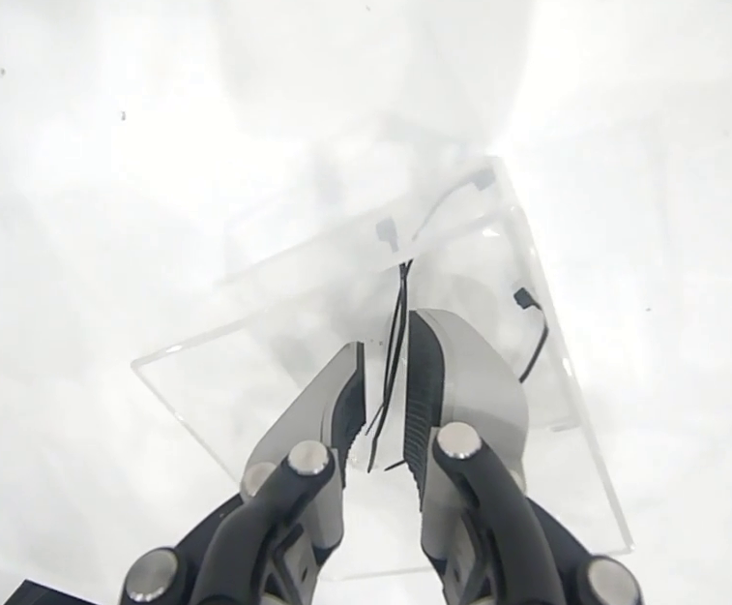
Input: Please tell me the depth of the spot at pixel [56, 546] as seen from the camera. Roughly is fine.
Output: 0.25 m
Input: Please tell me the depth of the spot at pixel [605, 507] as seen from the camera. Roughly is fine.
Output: 0.15 m
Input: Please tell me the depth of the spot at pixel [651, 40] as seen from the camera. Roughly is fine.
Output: 0.09 m
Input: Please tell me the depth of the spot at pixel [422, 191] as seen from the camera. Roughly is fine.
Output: 0.11 m
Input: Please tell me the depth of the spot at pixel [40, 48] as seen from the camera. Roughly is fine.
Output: 0.12 m
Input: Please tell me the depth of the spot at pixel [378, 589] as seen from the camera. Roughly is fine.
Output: 0.20 m
